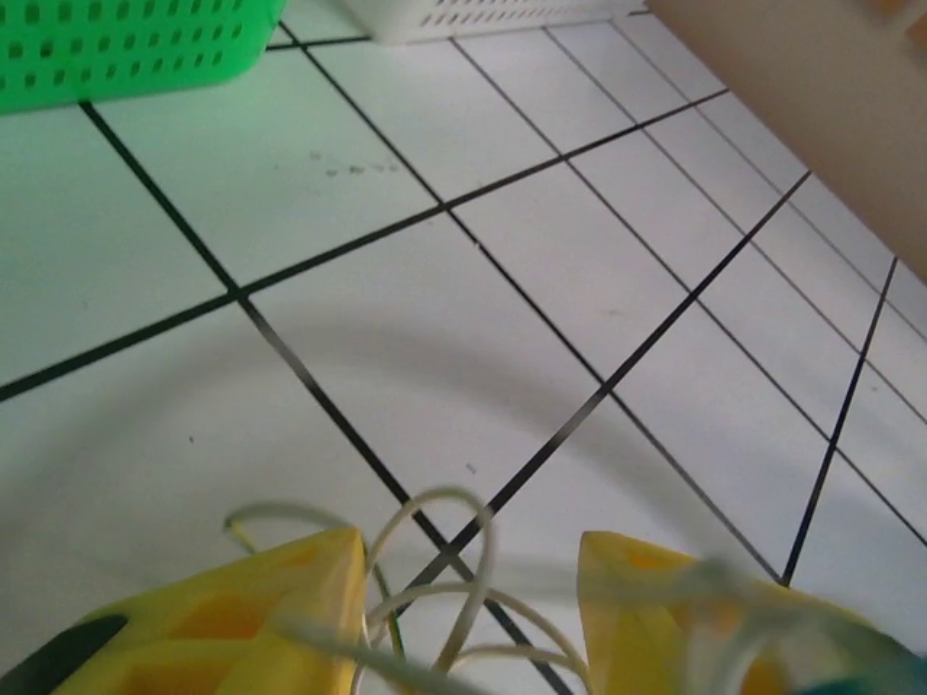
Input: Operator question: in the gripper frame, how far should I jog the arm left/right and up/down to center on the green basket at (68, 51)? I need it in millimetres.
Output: 110 left; 77 up
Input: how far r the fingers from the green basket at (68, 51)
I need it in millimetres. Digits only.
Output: 171
